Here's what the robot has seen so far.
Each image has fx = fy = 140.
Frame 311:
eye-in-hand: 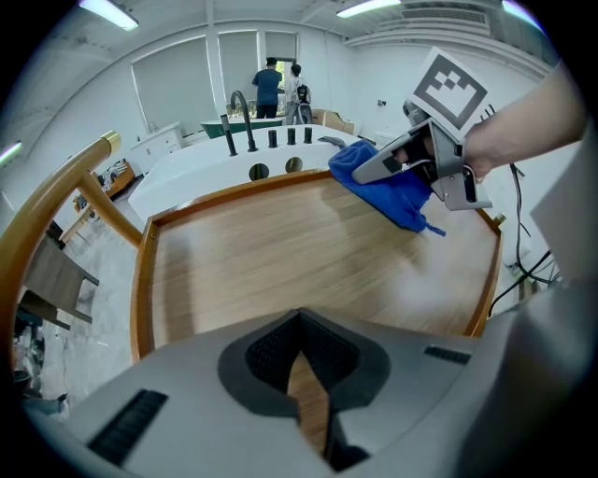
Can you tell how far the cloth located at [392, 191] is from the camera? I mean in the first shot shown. 16.0 cm.
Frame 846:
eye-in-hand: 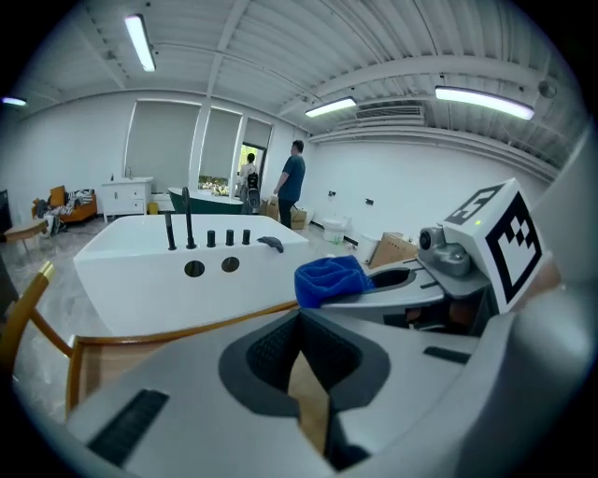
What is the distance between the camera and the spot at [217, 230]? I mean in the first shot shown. 15.3 cm.
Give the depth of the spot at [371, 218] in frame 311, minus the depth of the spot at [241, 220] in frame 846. -105.9 cm.
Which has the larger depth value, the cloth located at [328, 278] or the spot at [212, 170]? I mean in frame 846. The spot at [212, 170].
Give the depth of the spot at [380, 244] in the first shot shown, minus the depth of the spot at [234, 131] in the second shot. -265.2 cm.
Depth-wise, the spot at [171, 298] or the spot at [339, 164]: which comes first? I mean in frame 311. The spot at [171, 298].
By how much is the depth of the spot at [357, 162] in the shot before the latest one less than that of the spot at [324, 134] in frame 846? 311.7 cm.
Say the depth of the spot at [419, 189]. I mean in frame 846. 219.3 cm.
